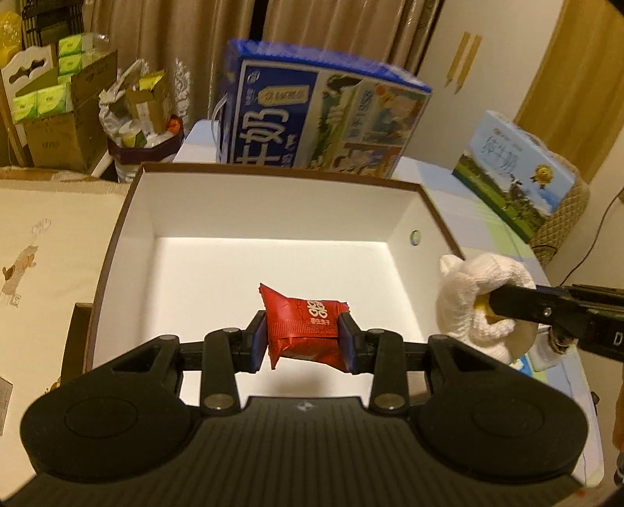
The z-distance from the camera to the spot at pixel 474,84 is 29.9 inches.
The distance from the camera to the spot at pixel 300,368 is 11.3 inches.
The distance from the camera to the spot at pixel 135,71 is 31.7 inches.
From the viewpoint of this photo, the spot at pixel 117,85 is 29.2 inches away.
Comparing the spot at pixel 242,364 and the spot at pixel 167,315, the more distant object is the spot at pixel 167,315.
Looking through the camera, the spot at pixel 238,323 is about 12.1 inches away.
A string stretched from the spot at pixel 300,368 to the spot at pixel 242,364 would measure 8.1 inches.
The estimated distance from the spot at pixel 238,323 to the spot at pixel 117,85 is 38.3 inches.
